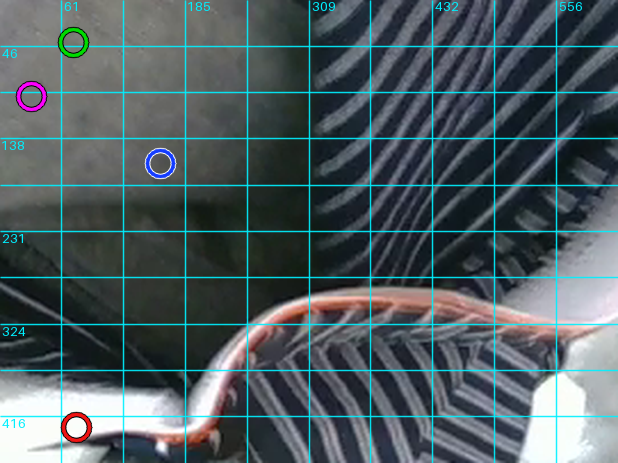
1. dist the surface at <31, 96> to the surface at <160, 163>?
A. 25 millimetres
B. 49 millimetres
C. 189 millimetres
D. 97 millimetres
A.
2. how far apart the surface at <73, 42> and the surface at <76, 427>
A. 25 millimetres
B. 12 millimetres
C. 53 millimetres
C.
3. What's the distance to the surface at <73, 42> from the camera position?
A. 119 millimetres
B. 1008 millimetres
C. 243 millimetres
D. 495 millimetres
A.
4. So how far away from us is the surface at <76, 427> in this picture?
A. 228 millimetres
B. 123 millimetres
B.
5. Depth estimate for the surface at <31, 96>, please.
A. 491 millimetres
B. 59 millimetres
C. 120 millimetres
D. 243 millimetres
C.
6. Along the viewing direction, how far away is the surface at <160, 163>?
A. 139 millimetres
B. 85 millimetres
A.
